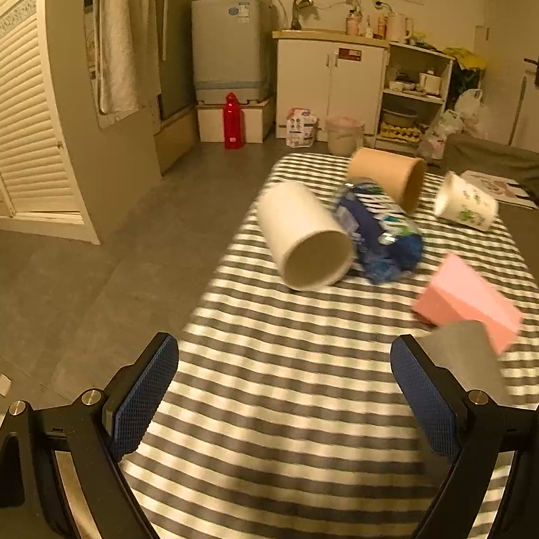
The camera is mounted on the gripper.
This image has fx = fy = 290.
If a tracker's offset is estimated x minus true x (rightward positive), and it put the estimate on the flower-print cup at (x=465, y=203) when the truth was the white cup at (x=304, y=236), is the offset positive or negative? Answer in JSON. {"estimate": "positive"}
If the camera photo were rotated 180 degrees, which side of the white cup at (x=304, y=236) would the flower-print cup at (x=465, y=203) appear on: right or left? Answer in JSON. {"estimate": "left"}
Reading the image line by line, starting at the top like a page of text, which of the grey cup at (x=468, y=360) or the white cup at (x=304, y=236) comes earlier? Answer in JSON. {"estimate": "the white cup"}
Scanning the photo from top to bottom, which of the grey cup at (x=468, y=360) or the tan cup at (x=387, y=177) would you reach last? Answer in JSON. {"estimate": "the grey cup"}
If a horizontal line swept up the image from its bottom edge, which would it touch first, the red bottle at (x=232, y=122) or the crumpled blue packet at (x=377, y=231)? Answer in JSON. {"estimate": "the crumpled blue packet"}
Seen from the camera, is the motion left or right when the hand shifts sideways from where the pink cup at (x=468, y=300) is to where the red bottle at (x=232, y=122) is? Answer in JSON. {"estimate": "left"}
